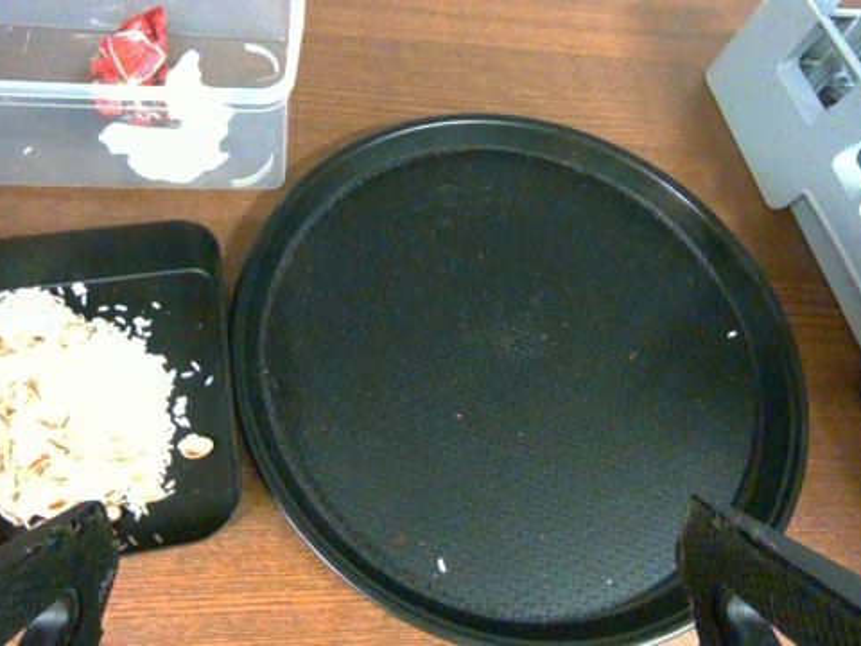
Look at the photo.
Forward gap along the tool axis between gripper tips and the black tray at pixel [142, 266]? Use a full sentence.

In the gripper's forward direction, the gap from the tips to the black tray at pixel [142, 266] measures 27.5 centimetres.

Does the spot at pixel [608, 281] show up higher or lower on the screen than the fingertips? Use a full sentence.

The spot at pixel [608, 281] is higher in the 2D image.

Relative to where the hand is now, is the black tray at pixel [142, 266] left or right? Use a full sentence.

The lateral correction needed for the black tray at pixel [142, 266] is to the left.

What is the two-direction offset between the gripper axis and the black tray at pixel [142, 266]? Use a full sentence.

The sideways and vertical offset from the gripper's axis to the black tray at pixel [142, 266] is 16.4 centimetres left and 5.7 centimetres down.

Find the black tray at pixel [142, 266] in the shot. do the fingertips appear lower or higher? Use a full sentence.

The fingertips are lower in the shot.

